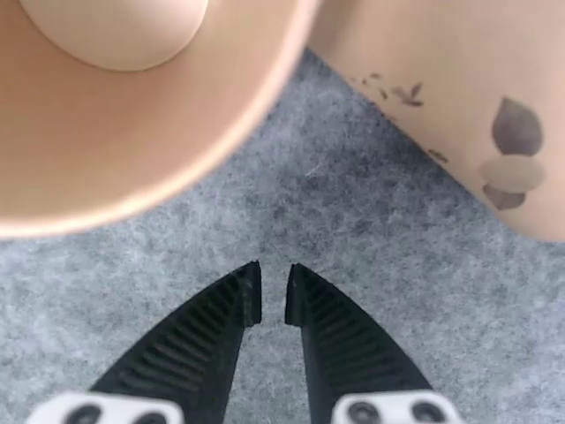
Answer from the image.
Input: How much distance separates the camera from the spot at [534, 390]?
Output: 15.7 cm
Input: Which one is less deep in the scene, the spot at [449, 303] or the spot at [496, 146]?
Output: the spot at [496, 146]
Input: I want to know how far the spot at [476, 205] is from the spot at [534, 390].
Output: 8.1 cm
